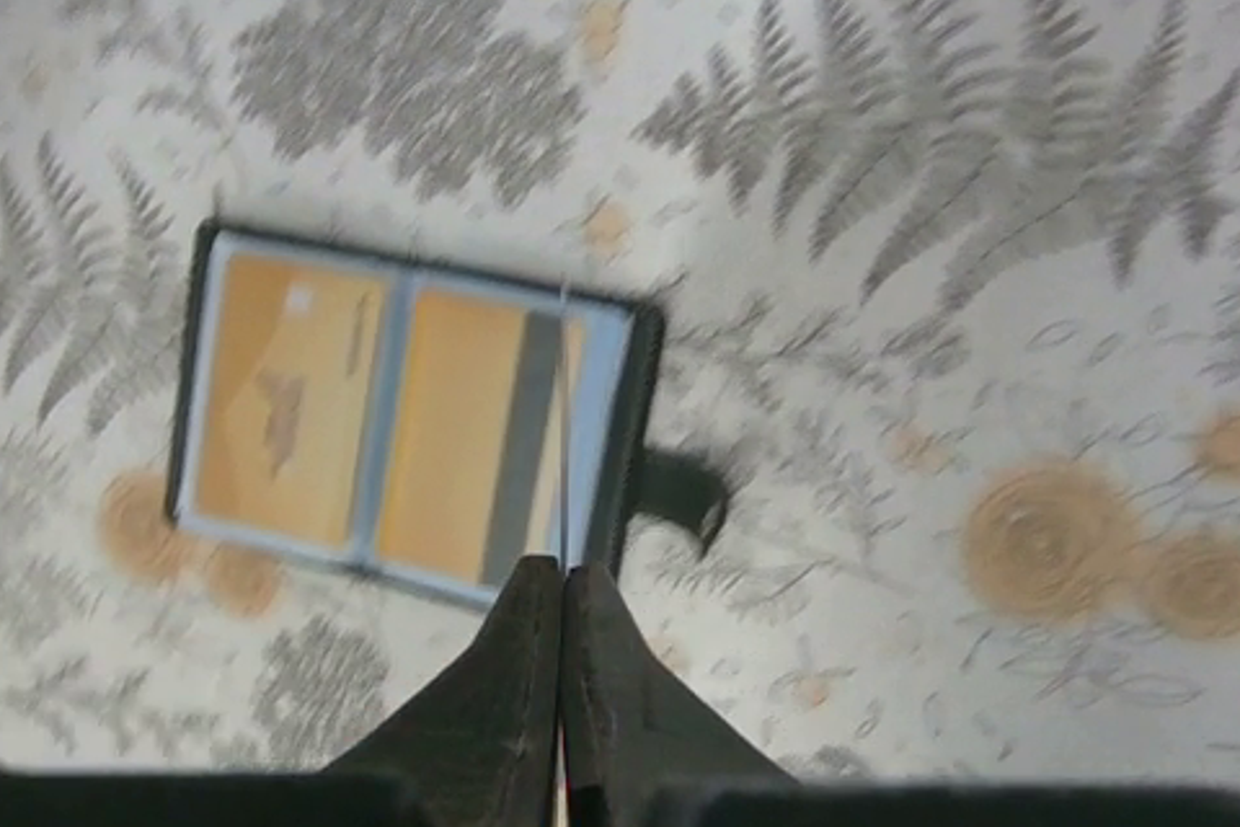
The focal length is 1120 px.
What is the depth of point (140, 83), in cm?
37.4
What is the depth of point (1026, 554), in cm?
30.8
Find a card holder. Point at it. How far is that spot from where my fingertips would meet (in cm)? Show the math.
Where the fingertips would meet: pixel (565, 577), depth ≈ 14.9 cm
Card holder: pixel (419, 394), depth ≈ 34.2 cm
Forward = object depth − fingertip depth = 34.2 − 14.9 = 19.3 cm
Right of the fingertips ≈ -4.5 cm
Down from the fingertips ≈ -3.2 cm
Distance = √(forward² + right² + down²) = √(19.3² + (-4.5)² + (-3.2)²) = 20.1 cm
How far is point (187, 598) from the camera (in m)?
0.387
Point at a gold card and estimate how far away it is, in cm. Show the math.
Location: (298, 316)
Edges: (264, 527), (305, 261)
Apparent size = √((305 − 264)² + (527 − 261)²) = 269 px
Actual size ≈ 8.5 cm
Depth = focal length × actual size / apparent size = 1120 × 8.5 / 269 = 35.4 cm
